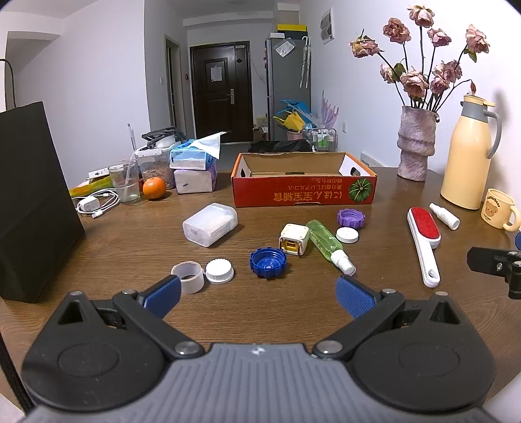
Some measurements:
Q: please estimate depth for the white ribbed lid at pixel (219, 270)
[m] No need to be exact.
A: approx. 0.34 meters
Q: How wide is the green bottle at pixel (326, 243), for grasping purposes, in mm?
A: approx. 33 millimeters
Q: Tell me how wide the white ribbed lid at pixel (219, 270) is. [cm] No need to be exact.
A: approx. 4 centimeters
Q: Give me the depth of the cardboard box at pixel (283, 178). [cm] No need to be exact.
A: approx. 51 centimeters
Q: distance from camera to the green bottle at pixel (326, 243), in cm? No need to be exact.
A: approx. 37 centimeters
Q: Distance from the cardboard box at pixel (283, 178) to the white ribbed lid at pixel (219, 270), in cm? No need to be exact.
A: approx. 26 centimeters
